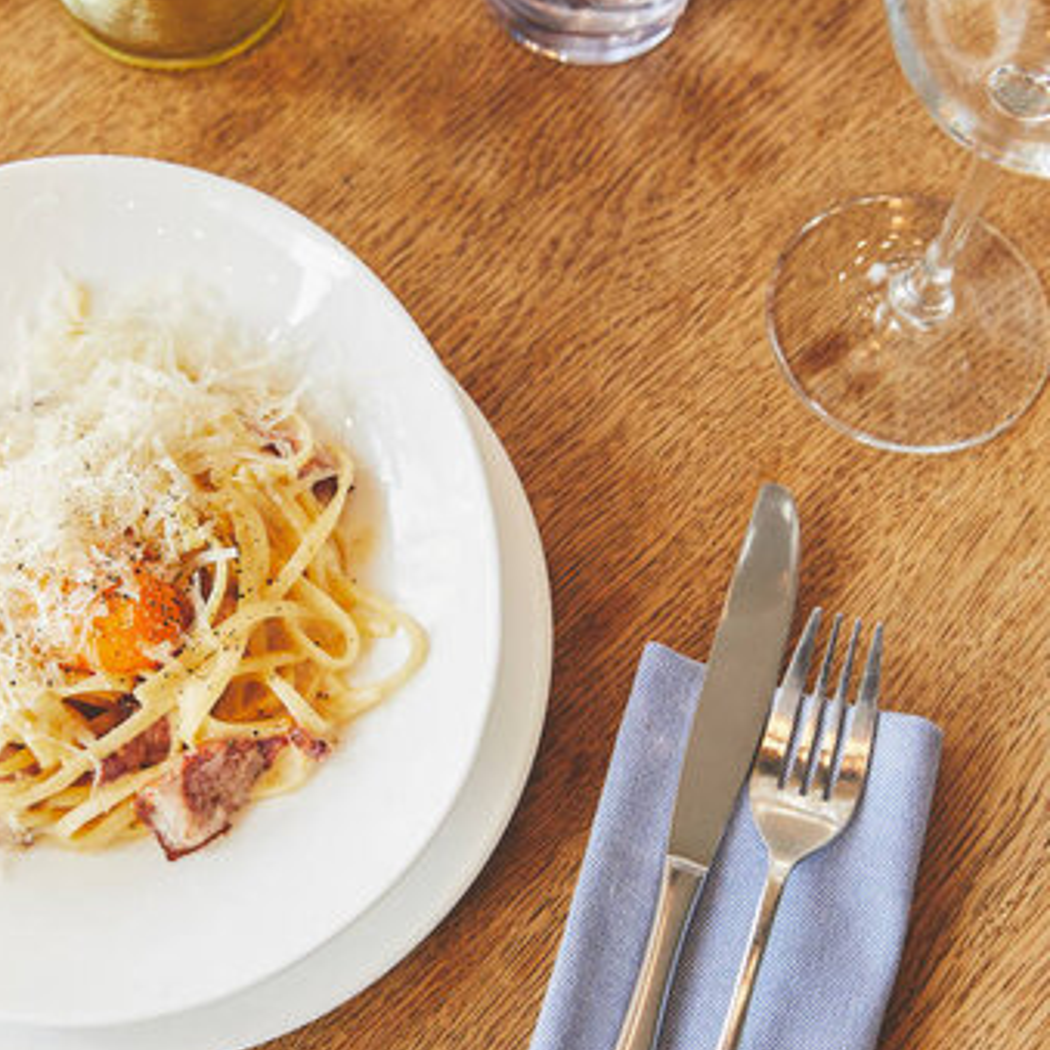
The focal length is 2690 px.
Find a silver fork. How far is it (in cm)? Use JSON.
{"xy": [788, 825], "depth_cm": 70.4}
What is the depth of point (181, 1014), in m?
0.674
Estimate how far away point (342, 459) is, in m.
0.735
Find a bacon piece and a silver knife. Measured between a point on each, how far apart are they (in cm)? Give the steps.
Bacon piece: at (212, 788), depth ≈ 68.9 cm
Silver knife: at (689, 856), depth ≈ 70.0 cm
Gap in the image plane ≈ 12.5 cm
Depth gap = 70.0 - 68.9 = 1.1 cm
Straight-line distance = √(gap in the image plane² + depth gap²) = √(12.5² + 1.1²) = 12.5 cm
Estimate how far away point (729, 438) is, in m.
0.780
